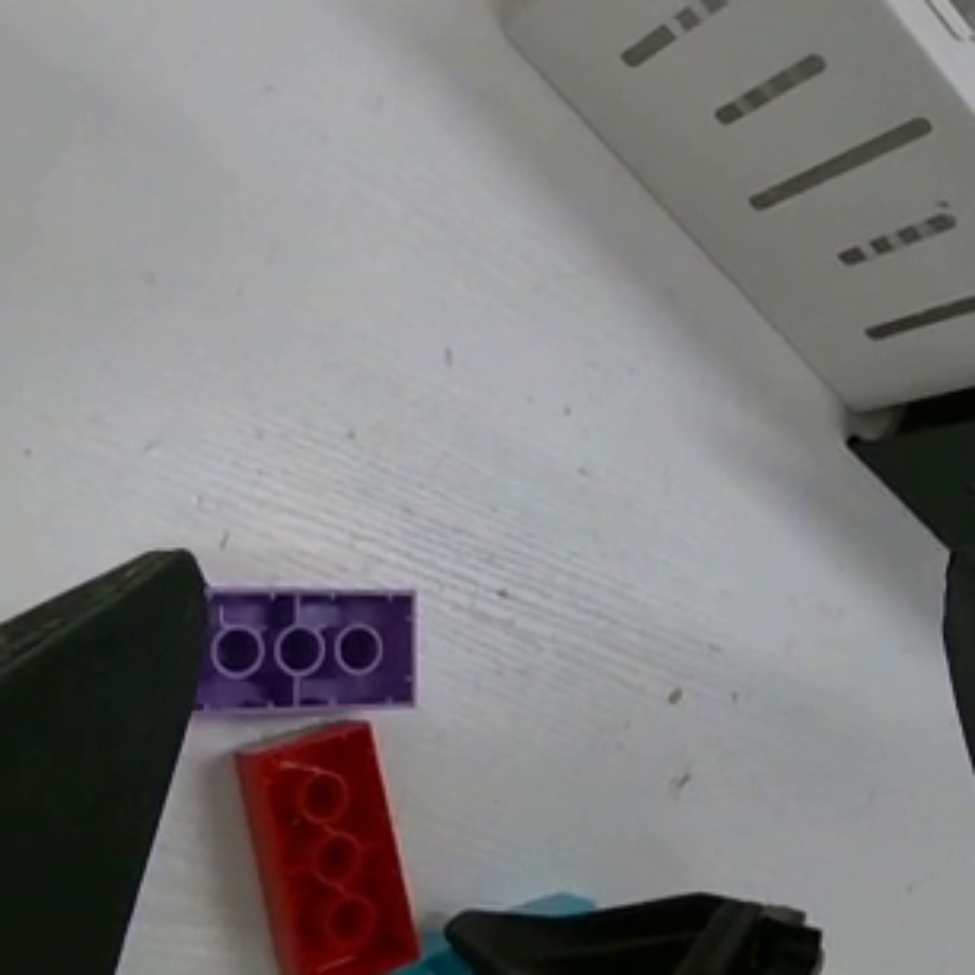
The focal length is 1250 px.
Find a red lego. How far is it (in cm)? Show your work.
Location: (326, 845)
Endpoints: (258, 877), (395, 848)
Size in the image = √((395 - 258)² + (877 - 848)²) = 140 px
Real size ≈ 3.5 cm
Distance from the camera = focal length · real size / size in the image = 1250 · 3.5 / 140 = 31.2 cm
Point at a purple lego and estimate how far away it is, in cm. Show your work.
Location: (291, 648)
Endpoints: (305, 591), (305, 712)
Size in the image = 712 - 591 = 121 px
Real size ≈ 3.1 cm
Distance from the camera = focal length · real size / size in the image = 1250 · 3.1 / 121 = 32.0 cm
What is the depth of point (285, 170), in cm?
36.1
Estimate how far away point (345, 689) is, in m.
0.328
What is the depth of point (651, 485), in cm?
41.3
